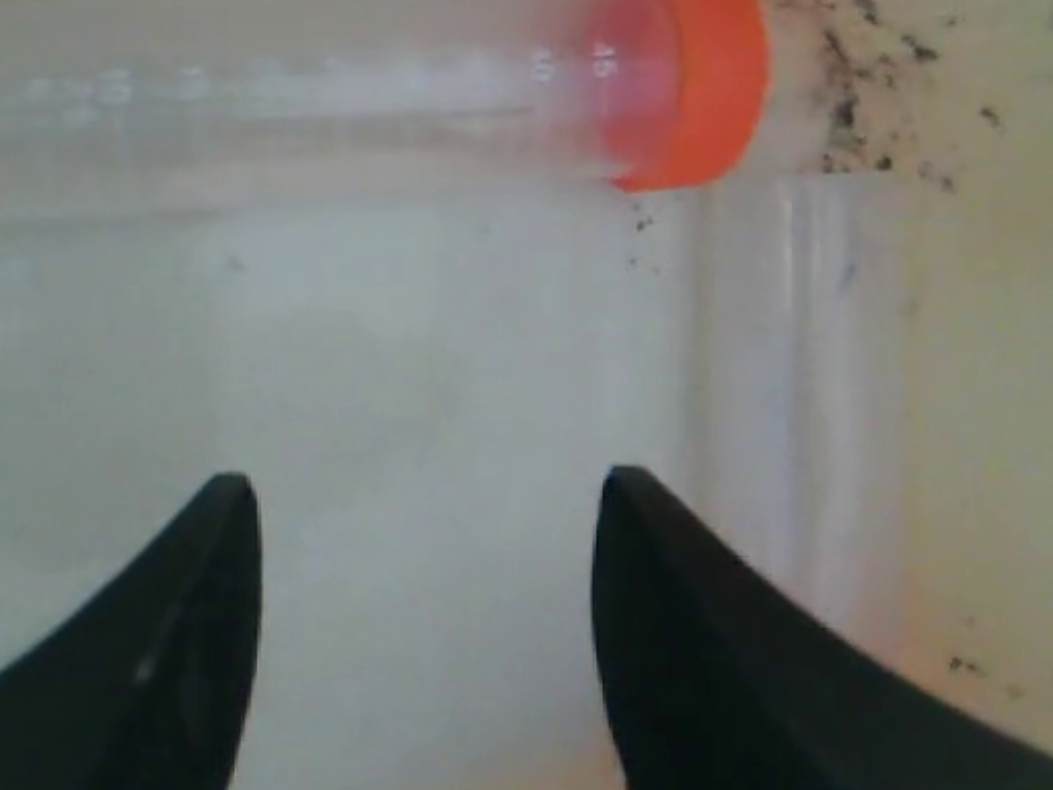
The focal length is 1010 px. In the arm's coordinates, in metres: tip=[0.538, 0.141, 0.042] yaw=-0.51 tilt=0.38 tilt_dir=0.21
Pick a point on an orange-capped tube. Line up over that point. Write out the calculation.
Orange-capped tube: at (397, 95)
Going straight down, the gripper lands at: (358, 460)
Offset right in the image ≈ 0.004 m
Offset up in the image ≈ 0.055 m
Image right, in the arm's axes = (cos(yaw), sin(yaw)) = (cos(-0.51), sin(-0.51)) = (0.873, -0.488)
Image up, in the arm's axes = (-sin(yaw), cos(yaw)) = (0.488, 0.873)
Move = offset right * image right + offset up * image up = 0.004 * (0.873, -0.488) + 0.055 * (0.488, 0.873) = (0.030, 0.046) m
Target = tip + move = (0.538, 0.141) + (0.030, 0.046) = (0.568, 0.187) m
Length of the move = sqrt(0.030^2 + 0.046^2) = 0.055 m
Lined up to begin with (within 0.02 m)? 0.055 >= 0.02, so no
